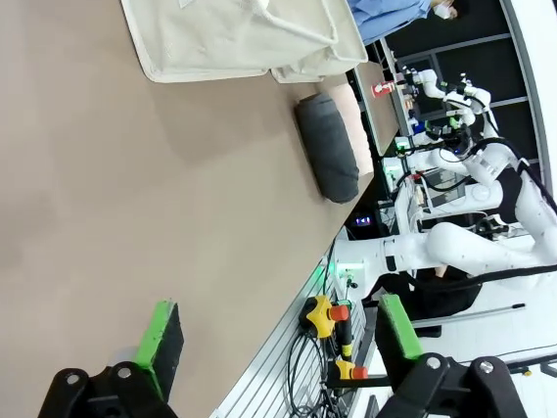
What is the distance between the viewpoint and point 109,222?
0.858ft

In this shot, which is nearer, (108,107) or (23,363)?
(23,363)

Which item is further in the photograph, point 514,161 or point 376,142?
point 376,142

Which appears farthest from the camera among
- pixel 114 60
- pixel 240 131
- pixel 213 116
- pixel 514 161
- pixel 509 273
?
pixel 514 161

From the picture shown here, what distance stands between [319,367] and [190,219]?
67.5cm

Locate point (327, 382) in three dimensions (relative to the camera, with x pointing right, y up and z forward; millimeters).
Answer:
(123, -431, 806)

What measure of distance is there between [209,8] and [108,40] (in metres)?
0.10

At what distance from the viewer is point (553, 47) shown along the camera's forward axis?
2825 mm

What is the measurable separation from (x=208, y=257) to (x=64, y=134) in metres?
0.19

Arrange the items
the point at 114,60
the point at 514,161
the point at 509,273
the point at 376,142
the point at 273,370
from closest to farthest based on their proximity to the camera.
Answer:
the point at 114,60
the point at 273,370
the point at 509,273
the point at 514,161
the point at 376,142

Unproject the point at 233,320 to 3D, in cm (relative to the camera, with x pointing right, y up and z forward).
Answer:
(-5.0, -12.4, 37.8)

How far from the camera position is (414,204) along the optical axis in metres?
2.84

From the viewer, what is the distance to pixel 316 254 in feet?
1.99

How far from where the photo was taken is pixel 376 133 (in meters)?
1.92

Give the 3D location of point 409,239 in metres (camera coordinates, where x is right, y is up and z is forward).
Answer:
(0.387, -0.089, 0.997)

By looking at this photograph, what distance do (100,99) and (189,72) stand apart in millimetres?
125

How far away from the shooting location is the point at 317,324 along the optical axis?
2.628 feet

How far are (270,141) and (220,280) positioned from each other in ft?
0.81

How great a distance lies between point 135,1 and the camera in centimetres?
29.6

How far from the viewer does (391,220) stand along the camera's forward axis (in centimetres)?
227.7

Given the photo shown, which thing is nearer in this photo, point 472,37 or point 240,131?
point 240,131

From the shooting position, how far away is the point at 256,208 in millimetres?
466

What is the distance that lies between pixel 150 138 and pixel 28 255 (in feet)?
0.53
